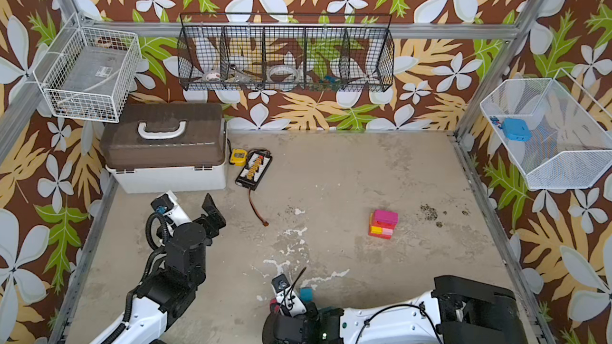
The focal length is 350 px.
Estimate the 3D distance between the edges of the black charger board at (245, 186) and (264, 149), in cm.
14.9
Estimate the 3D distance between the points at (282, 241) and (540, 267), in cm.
67.6
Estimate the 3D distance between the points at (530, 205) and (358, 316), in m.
0.664
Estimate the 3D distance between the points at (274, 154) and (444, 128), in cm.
63.6
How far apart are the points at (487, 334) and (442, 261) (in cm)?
53.7
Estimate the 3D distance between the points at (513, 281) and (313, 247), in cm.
53.3
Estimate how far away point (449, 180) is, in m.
1.119
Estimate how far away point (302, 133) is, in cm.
126.4
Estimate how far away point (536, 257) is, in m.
0.909
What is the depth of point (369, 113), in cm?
121.0
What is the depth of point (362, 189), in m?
1.086
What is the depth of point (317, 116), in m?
1.220
